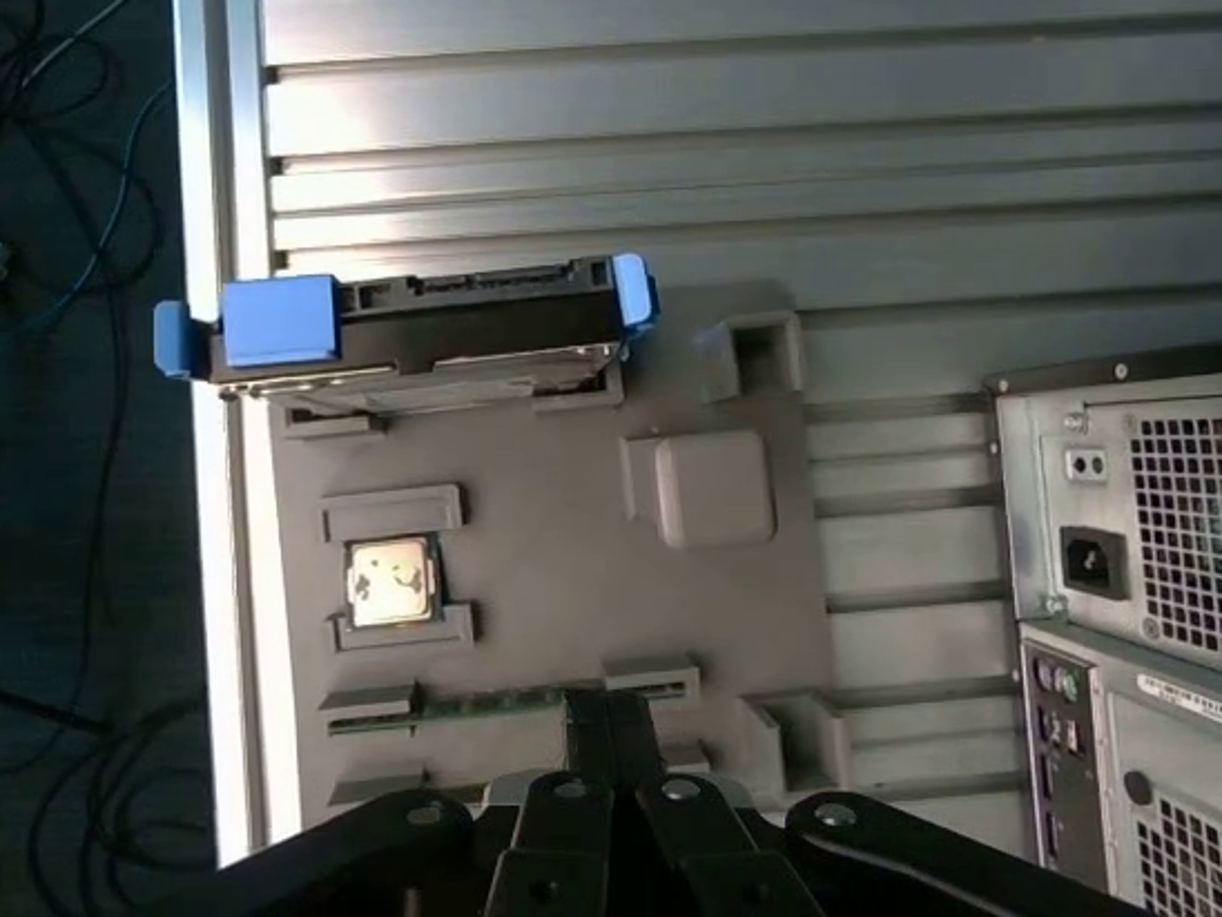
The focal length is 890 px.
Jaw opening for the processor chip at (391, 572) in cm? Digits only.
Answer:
3.5
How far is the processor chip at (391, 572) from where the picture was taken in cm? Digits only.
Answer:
34.4
